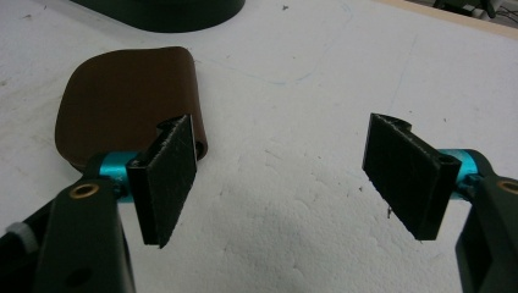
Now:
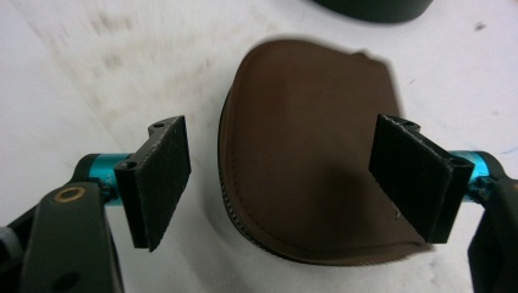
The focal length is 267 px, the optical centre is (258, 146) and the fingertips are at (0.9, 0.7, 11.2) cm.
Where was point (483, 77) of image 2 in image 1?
[285, 38]
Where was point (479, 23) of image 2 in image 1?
[283, 6]
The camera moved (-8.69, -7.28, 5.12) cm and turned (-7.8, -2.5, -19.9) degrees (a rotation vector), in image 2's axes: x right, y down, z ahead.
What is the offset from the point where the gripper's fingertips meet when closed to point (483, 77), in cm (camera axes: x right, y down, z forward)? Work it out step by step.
In image 1: (285, 38)
Lens distortion: small
Corrected for the turn = (285, 38) rotated by (7.8, 2.5, 19.9) degrees = (343, 12)
Disparity in x = 343 - 483 = -140 px
Pixels from centre = 343 - 258 = 85 px
Depth = (focal length * move right - pixels from centre * move ahead) / disparity = (267 * (-8.69) - 85 * 5.12) / (-140) = (-2320.23 - 435.2) / (-140) = -2755.43 / (-140) = 19.7 cm
Right of the camera: about 16.8 cm
Down from the camera: about -5.1 cm
Offset = (right, down, depth) - fingertips = (16.8, -5.1, 19.7) - (0.9, 0.7, 11.2) = (15.9, -5.8, 8.5) cm
Would closing now pinch that exact spot? no
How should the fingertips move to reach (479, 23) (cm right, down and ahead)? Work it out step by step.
In image 1: (283, 6)
Lens distortion: small
Corrected for the turn = (283, 6) rotated by (7.8, 2.5, 19.9) degrees = (354, -24)
Disparity in x = 354 - 479 = -125 px
Pixels from centre = 354 - 258 = 96 px
Depth = (focal length * move right - pixels from centre * move ahead) / disparity = (267 * (-8.69) - 96 * 5.12) / (-125) = (-2320.23 - 491.52) / (-125) = -2811.75 / (-125) = 22.5 cm
Right of the camera: about 18.8 cm
Down from the camera: about -10.4 cm
Offset = (right, down, depth) - fingertips = (18.8, -10.4, 22.5) - (0.9, 0.7, 11.2) = (17.9, -11.1, 11.3) cm
Would closing now pinch that exact spot? no
